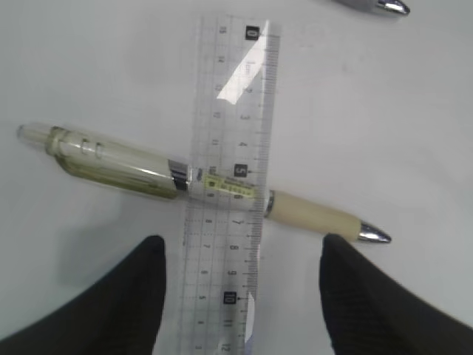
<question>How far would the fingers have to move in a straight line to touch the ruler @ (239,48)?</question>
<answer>7.6 centimetres</answer>
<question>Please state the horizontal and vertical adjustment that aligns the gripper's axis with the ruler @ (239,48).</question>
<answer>left 0.2 centimetres and up 6.5 centimetres</answer>
